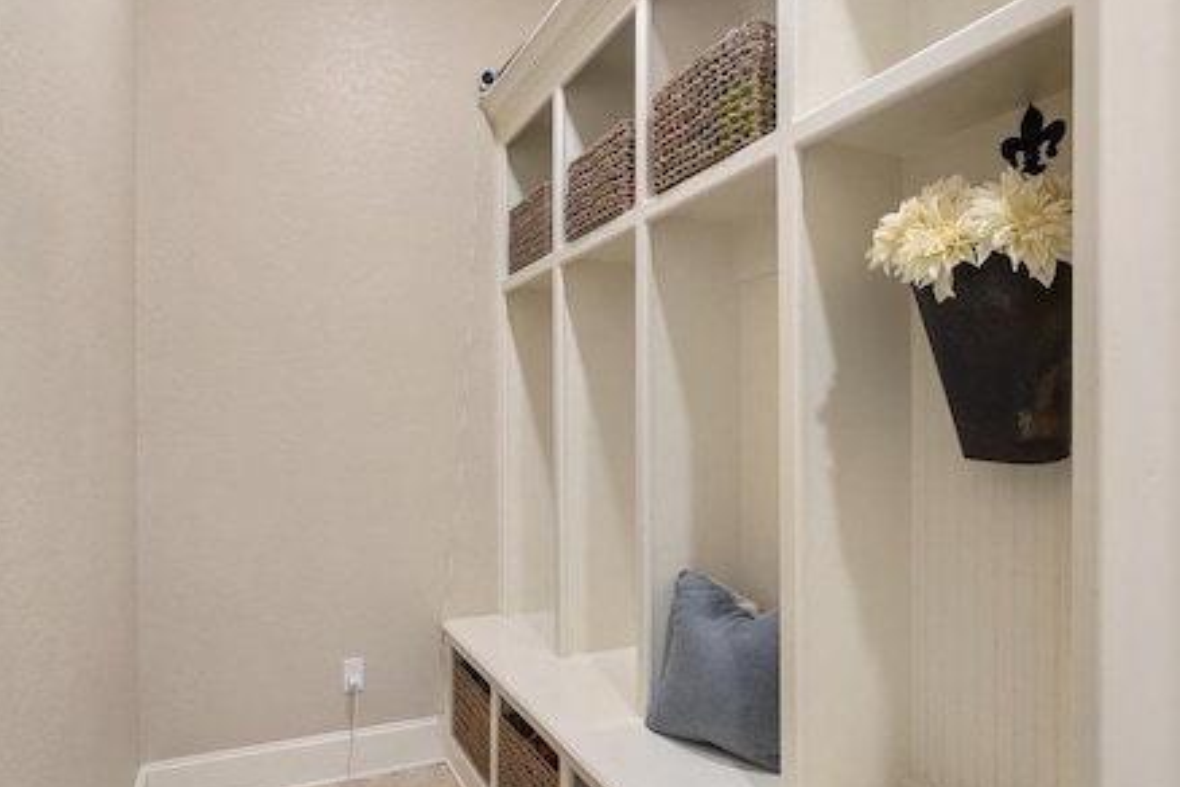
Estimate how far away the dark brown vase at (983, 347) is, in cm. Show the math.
Endpoints: (996, 254), (996, 464)
True size ≈ 30.4 cm
Apparent size = 464 - 254 = 210 px
Focal length ≈ 780 px
Distance from the camera = focal length · true size / apparent size = 780 · 30.4 / 210 = 112.9 cm
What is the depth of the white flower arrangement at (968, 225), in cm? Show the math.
Endpoints: (867, 250), (1071, 223)
True size ≈ 28.9 cm
Apparent size = √((1071 - 867)² + (250 - 223)²) = 206 px
Distance from the camera = focal length · true size / apparent size = 780 · 28.9 / 206 = 109.4 cm
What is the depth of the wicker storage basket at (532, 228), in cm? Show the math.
Endpoints: (548, 181), (510, 274)
True size ≈ 33.9 cm
Apparent size = √((548 - 510)² + (274 - 181)²) = 100 px
Distance from the camera = focal length · true size / apparent size = 780 · 33.9 / 100 = 264.4 cm
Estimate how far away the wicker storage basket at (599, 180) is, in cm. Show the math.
Endpoints: (632, 120), (567, 240)
True size ≈ 37.0 cm
Apparent size = √((632 - 567)² + (240 - 120)²) = 136 px
Distance from the camera = focal length · true size / apparent size = 780 · 37.0 / 136 = 212.2 cm
